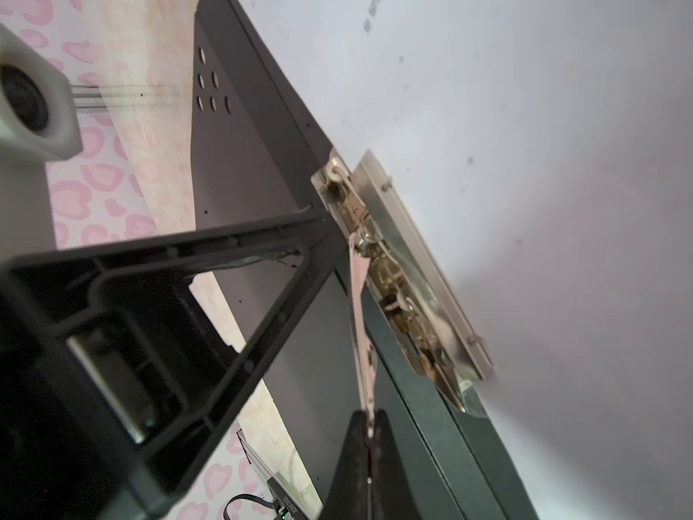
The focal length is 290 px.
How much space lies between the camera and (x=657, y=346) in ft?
0.162

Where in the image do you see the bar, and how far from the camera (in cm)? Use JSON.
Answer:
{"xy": [431, 274], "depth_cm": 8.6}

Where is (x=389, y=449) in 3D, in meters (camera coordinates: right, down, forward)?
(0.011, 0.045, 0.074)

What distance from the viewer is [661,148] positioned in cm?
4.1

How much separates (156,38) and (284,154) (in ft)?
0.619

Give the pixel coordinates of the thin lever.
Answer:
[357, 322]

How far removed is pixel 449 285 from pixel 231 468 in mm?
782

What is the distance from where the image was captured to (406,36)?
6.7 cm

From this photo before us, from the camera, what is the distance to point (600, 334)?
0.184 feet

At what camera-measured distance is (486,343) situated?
0.080 metres

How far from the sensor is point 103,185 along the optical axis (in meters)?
0.640

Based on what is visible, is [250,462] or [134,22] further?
[250,462]

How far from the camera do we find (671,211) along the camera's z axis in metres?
0.042

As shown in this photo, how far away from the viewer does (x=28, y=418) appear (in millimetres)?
71

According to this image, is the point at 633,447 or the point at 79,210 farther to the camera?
the point at 79,210

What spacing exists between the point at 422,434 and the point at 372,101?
127 mm

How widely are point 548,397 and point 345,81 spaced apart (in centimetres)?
9.9

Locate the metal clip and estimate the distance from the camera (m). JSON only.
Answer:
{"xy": [403, 270], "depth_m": 0.095}

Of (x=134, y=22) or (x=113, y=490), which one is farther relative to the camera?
(x=134, y=22)

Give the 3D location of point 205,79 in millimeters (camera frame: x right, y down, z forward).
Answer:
(-76, -93, 167)
